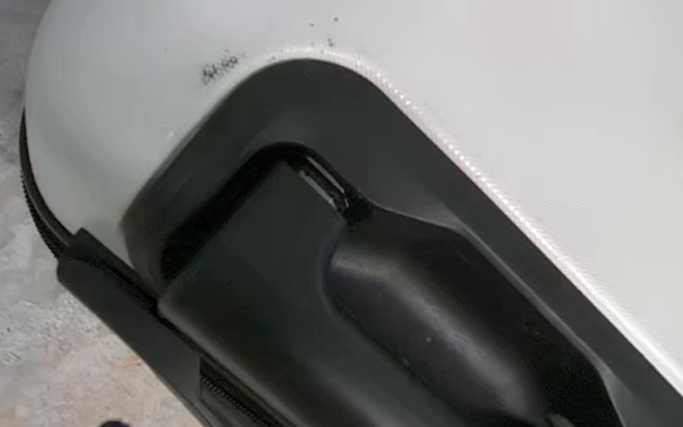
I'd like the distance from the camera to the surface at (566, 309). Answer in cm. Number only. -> 15
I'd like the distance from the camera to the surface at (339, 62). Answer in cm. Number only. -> 13
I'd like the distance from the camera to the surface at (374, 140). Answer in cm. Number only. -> 13
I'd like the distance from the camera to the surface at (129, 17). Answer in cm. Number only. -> 12
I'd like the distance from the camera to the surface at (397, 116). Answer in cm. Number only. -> 14
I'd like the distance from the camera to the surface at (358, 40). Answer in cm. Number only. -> 13
